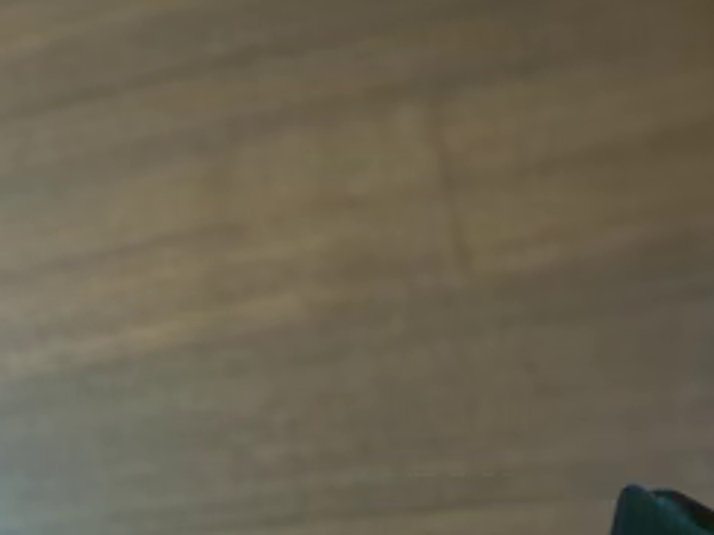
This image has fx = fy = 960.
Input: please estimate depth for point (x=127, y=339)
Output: It's about 42.3 cm away.
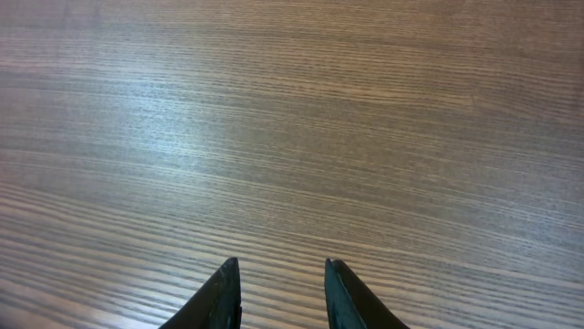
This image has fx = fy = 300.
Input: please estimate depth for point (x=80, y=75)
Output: It's about 30.1 cm away.
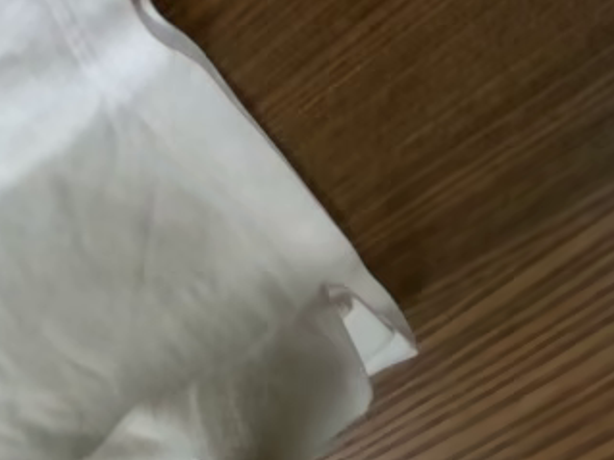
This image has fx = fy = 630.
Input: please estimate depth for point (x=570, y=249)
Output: It's about 18.6 cm away.
